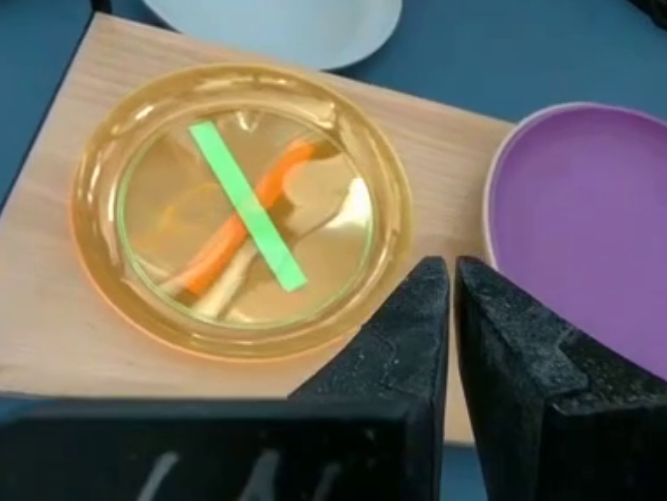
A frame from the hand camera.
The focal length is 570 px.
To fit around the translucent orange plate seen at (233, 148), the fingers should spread 16.0 centimetres.
